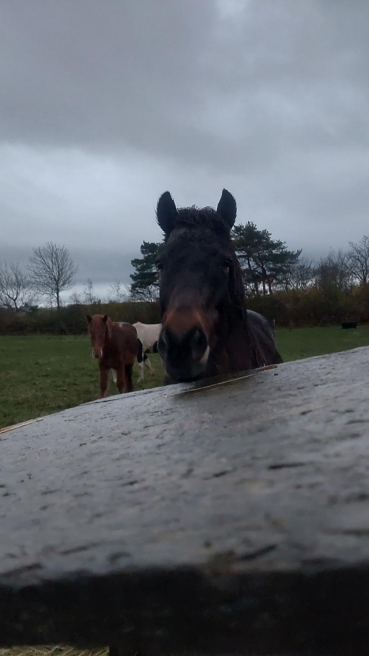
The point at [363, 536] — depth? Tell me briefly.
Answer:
Somewhere near 0.86 metres.
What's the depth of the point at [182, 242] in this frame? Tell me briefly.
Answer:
About 2.40 metres.
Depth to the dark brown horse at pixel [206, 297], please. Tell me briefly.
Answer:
2.29 metres from the camera.
